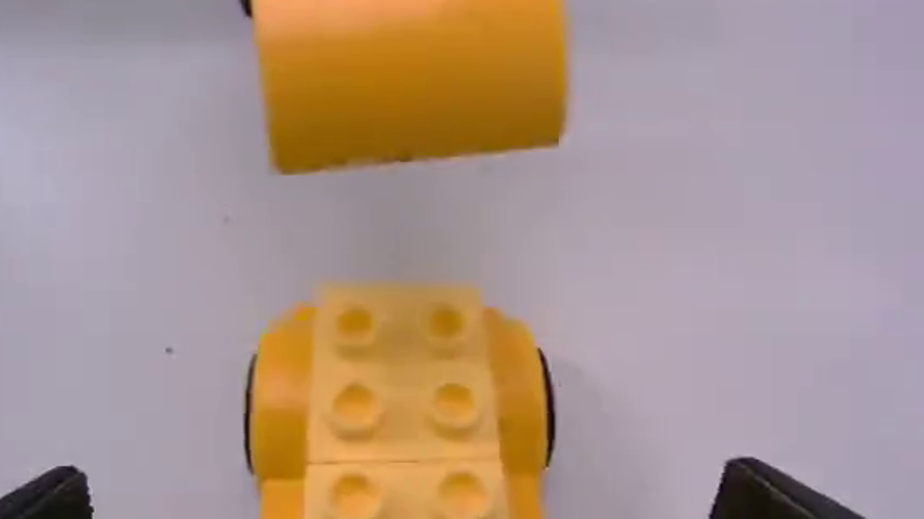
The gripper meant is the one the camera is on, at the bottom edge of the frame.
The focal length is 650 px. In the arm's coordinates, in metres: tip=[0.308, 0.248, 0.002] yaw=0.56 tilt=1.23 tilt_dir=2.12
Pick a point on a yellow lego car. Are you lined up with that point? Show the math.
Yellow lego car: pixel (402, 402)
Where the gripper would land, going straight down: (405, 513)
Gap right in the image ≈ 0.000 m
Gap up in the image ≈ 0.019 m
Image right, in the arm's axes = (cos(yaw), sin(yaw)) = (cos(0.56), sin(0.56)) = (0.847, 0.531)
Image up, in the arm's axes = (-sin(yaw), cos(yaw)) = (-0.531, 0.847)
Move = gap right × image right + gap up × image up = 0.000 × (0.847, 0.531) + 0.019 × (-0.531, 0.847) = (-0.010, 0.016) m
Target = tip + move = (0.308, 0.248) + (-0.010, 0.016) = (0.298, 0.264) m
Length of the move = √((-0.010)² + 0.016²) = 0.019 m
Lined up (within 0.02 m)? 0.019 < 0.02, so yes
